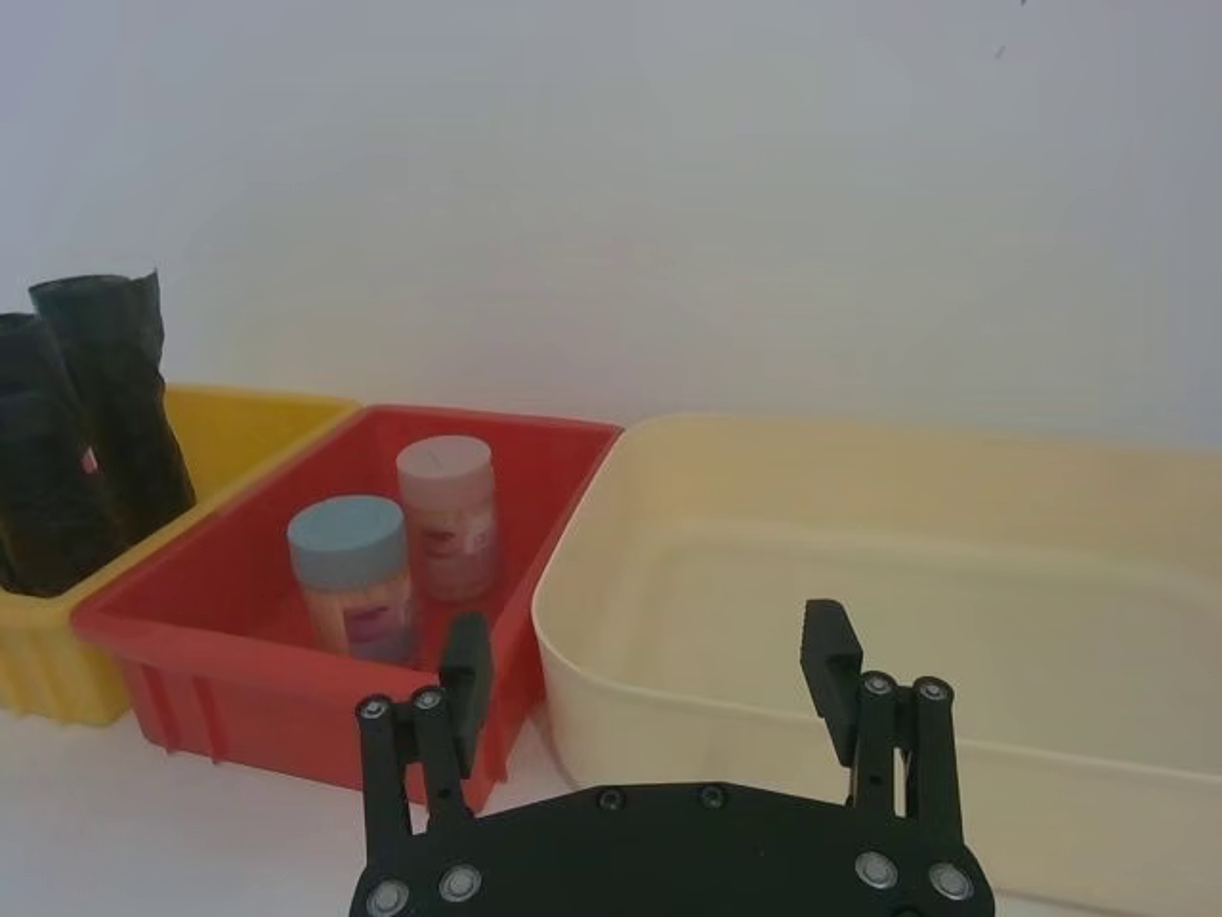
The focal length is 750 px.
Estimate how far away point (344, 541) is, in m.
0.316
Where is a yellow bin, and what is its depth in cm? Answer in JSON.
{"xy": [235, 434], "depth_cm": 51.4}
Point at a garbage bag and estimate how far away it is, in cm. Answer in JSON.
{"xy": [104, 316], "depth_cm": 38.1}
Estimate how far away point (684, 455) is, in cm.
46.0
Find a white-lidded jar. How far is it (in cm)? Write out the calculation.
Position in the image: (447, 478)
Endpoints: (441, 436), (463, 599)
Size in the image = √((463 - 441)² + (599 - 436)²) = 164 px
Actual size ≈ 8.8 cm
Depth = focal length · actual size / size in the image = 750 · 8.8 / 164 = 40.2 cm
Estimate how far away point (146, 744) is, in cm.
32.2
